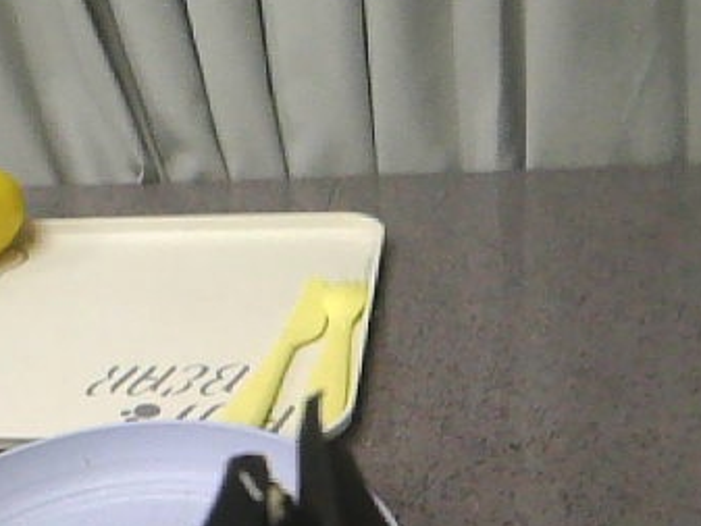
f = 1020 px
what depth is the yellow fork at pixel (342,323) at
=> 56.7 cm
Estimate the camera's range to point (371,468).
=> 46.2 cm
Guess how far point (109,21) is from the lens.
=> 77.0 cm
